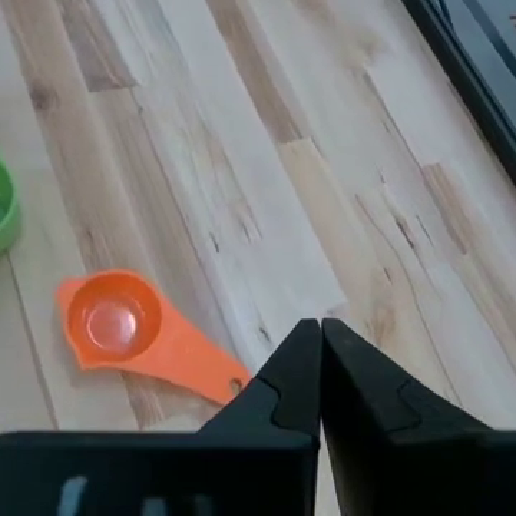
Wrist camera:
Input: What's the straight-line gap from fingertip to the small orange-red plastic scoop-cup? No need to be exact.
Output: 9 inches.
